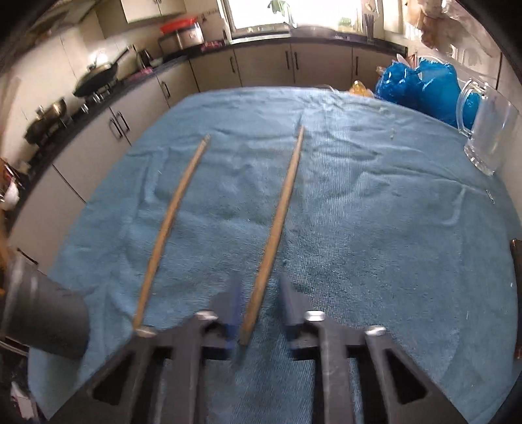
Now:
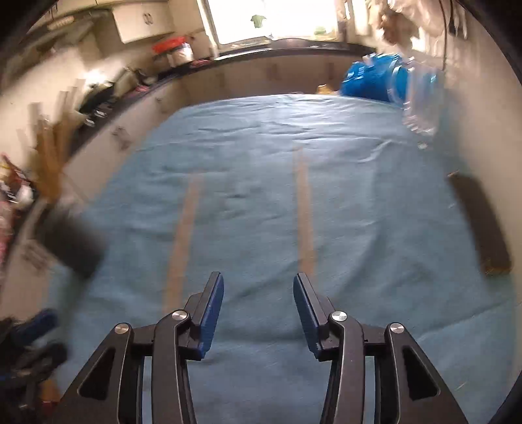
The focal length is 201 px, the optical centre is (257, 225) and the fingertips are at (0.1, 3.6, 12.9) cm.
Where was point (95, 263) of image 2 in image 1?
[84, 346]
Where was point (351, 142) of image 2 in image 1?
[433, 187]
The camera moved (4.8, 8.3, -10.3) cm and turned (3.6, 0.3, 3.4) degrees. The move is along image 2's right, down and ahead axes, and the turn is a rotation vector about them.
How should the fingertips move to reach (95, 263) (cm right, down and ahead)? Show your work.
Same point in image 1: (84, 346)
Lens distortion: too large to triangulate
Depth ≈ 19.9 cm
Right of the camera ≈ -21.5 cm
Down from the camera ≈ 5.1 cm
Offset = (right, down, depth) - fingertips = (-21.5, 5.1, 19.9) - (0.1, 3.6, 12.9) = (-21.6, 1.5, 7.0) cm
Between the fingers? no
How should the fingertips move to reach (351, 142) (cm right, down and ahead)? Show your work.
Same point in image 1: (433, 187)
Lens distortion: too large to triangulate
Depth ≈ 26.5 cm
Right of the camera ≈ 14.4 cm
Down from the camera ≈ -12.7 cm
Offset = (right, down, depth) - fingertips = (14.4, -12.7, 26.5) - (0.1, 3.6, 12.9) = (14.3, -16.3, 13.6) cm
Between the fingers? no
